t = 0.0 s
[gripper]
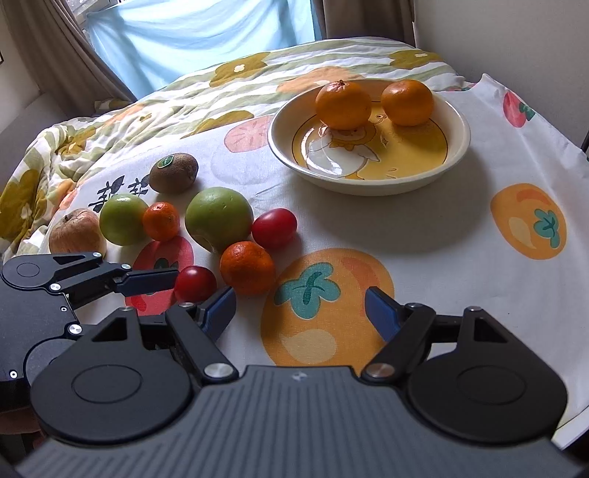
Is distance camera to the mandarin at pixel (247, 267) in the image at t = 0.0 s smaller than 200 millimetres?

yes

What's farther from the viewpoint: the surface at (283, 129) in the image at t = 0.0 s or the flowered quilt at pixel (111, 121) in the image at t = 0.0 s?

flowered quilt at pixel (111, 121) in the image at t = 0.0 s

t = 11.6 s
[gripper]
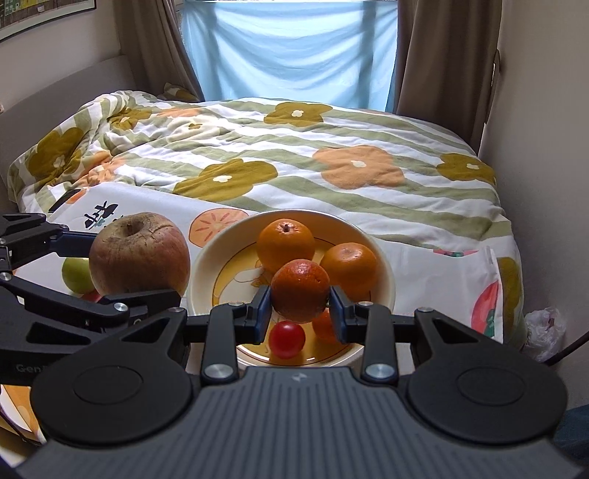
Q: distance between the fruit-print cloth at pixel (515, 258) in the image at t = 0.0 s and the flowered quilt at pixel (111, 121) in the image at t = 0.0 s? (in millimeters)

1389

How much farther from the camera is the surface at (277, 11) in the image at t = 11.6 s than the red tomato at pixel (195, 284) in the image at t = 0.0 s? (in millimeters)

992

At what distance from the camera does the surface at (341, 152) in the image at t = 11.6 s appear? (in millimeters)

878

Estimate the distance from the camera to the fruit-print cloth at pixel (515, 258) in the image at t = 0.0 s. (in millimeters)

160

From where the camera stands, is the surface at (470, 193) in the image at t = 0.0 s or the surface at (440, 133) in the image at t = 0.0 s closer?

surface at (470, 193) in the image at t = 0.0 s

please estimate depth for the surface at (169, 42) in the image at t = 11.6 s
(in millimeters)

1283

